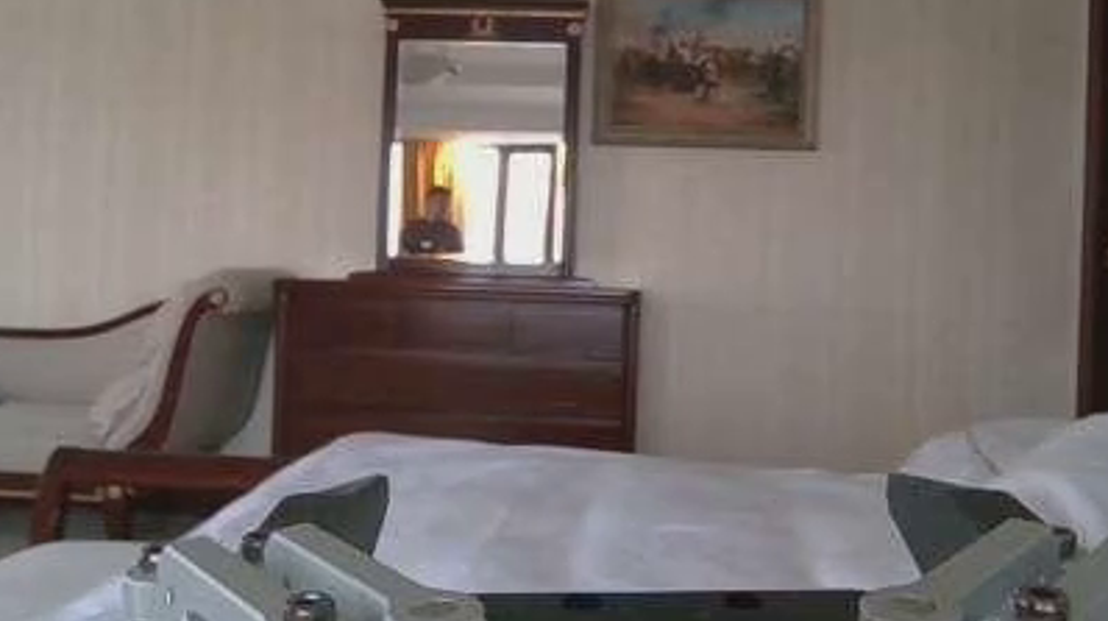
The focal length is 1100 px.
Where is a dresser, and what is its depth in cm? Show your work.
Pixel: (413, 355)
Edge pixels: (277, 369), (636, 357)
Apparent span = √((636 − 277)² + (369 − 357)²) = 359 px
Actual span ≈ 114.2 cm
Depth = focal length × actual span ÷ apparent span = 1100 × 114.2 ÷ 359 = 349.9 cm
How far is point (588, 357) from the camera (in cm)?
345.3
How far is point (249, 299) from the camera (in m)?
3.350
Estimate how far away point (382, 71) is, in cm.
395.5
